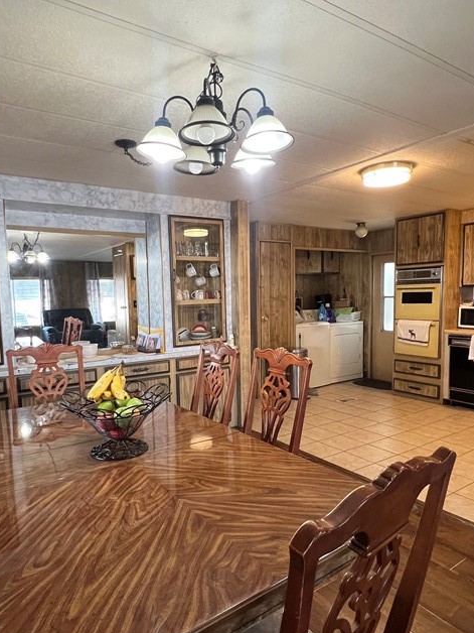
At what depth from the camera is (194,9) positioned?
1482 millimetres

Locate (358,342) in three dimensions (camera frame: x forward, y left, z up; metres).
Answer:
(6.85, -1.92, -0.44)

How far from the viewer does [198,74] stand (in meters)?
1.90

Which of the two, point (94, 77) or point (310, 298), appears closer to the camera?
point (94, 77)

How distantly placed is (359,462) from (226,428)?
188 centimetres

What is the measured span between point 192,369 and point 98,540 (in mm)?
3154

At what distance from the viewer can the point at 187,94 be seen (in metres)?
2.10

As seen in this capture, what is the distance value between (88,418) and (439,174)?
342cm

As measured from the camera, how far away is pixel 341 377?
6667 millimetres

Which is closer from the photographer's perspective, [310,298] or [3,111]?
[3,111]

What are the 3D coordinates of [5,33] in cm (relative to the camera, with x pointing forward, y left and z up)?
(157, 85, 103)

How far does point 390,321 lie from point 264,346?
2.51 meters

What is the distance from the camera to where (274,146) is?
5.37 ft

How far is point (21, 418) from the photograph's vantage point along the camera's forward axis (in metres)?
2.22

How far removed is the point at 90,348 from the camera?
12.4 feet

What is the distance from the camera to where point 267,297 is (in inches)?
219

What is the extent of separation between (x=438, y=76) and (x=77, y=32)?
1.55 meters

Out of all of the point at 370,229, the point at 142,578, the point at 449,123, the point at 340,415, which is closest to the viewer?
the point at 142,578

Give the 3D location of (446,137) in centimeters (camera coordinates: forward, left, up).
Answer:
(280, -130, 111)

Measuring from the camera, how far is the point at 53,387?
2766 mm

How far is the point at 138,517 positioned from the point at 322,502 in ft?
1.81

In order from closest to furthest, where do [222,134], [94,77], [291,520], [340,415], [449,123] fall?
[291,520] < [222,134] < [94,77] < [449,123] < [340,415]

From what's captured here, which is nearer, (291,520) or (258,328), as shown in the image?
(291,520)
